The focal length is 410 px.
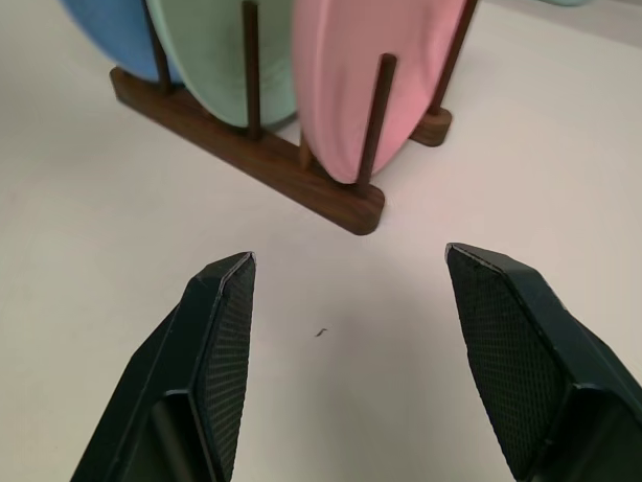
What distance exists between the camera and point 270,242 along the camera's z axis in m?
0.222

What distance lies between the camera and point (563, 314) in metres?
0.067

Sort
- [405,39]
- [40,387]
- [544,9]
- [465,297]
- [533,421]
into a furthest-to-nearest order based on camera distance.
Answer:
[544,9]
[405,39]
[40,387]
[465,297]
[533,421]

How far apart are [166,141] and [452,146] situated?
0.622 feet

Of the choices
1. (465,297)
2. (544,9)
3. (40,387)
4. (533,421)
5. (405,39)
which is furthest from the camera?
(544,9)

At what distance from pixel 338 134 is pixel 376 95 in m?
0.029

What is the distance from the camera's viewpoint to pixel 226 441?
0.234ft

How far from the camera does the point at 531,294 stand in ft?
0.234

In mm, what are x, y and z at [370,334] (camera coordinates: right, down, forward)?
(22, 41, 183)

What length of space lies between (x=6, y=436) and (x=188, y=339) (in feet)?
0.465

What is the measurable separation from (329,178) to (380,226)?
0.039m

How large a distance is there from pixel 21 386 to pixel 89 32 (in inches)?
7.82

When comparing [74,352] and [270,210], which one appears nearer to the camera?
[74,352]

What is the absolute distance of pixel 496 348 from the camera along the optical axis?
0.076 metres

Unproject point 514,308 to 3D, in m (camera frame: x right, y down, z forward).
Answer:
(0.033, 0.012, 0.071)

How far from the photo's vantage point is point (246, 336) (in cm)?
8.6

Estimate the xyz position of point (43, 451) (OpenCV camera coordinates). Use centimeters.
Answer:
(-10.3, 7.8, 14.9)

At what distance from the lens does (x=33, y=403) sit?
6.26 inches

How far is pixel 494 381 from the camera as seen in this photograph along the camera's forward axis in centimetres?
7.7

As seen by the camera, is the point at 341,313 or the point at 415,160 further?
the point at 415,160

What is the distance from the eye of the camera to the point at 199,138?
0.260 meters

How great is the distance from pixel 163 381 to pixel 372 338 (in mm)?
131

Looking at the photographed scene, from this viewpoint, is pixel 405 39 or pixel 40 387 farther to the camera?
pixel 405 39
